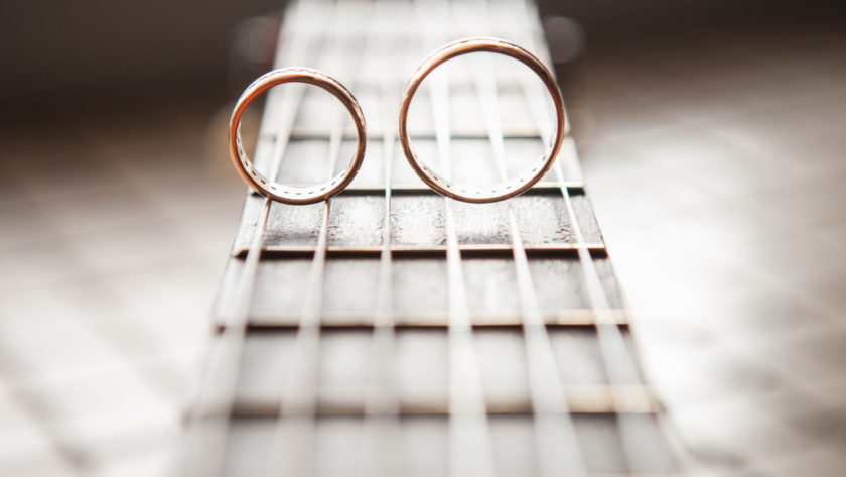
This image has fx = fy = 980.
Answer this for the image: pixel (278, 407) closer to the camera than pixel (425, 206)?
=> Yep
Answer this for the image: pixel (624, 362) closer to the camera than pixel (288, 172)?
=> Yep
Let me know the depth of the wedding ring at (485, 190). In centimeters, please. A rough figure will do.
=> 14 cm
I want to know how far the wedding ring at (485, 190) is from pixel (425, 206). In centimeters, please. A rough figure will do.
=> 1 cm
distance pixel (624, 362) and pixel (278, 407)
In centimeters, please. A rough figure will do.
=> 4 cm
